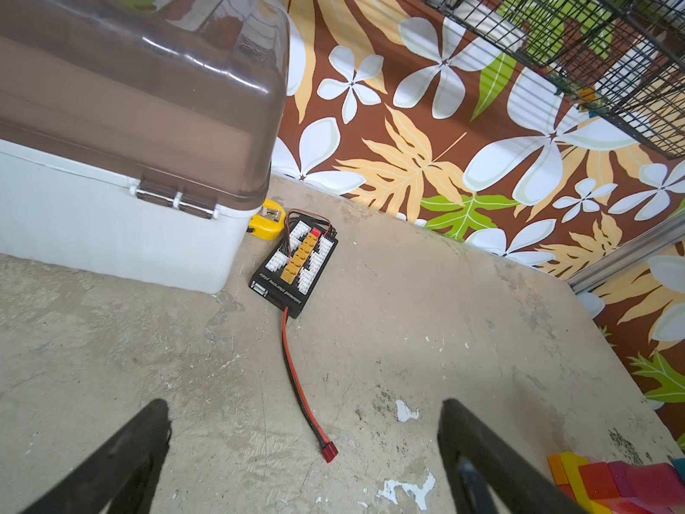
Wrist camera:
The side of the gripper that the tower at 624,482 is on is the right.
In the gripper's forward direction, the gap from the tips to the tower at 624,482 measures 0.097 m.
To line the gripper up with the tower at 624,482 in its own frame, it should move 0.325 m to the right and 0.235 m down.
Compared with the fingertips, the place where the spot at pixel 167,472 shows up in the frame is lower.
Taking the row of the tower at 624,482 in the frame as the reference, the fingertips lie above it.
